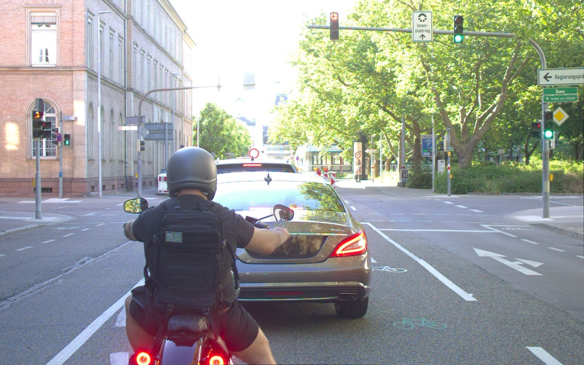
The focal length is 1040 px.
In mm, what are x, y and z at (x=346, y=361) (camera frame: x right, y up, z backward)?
(443, -1424, -8193)

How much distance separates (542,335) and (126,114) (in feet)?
162

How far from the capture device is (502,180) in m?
53.9

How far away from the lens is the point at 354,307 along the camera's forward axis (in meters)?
9.96

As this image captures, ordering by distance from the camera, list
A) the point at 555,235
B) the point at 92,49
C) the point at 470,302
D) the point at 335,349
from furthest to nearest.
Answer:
the point at 92,49
the point at 555,235
the point at 470,302
the point at 335,349

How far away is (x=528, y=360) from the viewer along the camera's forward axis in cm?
829

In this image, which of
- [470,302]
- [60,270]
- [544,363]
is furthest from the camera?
[60,270]

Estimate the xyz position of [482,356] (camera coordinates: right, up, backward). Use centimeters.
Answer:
(157, -143, -849)

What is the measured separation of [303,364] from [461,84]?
5094 centimetres

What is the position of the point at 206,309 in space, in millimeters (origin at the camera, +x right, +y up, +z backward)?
(-391, -608, -4872)

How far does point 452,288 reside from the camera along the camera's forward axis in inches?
509

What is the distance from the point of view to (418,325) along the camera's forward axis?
10.00m

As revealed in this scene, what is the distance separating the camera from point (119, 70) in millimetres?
55080

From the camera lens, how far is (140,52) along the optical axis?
6074 centimetres

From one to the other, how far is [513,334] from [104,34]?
44.1 meters

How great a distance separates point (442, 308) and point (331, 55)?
64.5 meters

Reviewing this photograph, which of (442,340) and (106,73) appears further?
(106,73)

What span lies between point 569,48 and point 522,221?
74.7 ft

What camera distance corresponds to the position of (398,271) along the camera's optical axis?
15.0m

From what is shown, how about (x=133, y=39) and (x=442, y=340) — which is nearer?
(x=442, y=340)

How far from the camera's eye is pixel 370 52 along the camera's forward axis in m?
70.3

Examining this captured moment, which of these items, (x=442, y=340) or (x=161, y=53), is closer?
(x=442, y=340)

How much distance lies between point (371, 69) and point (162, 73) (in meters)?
17.2
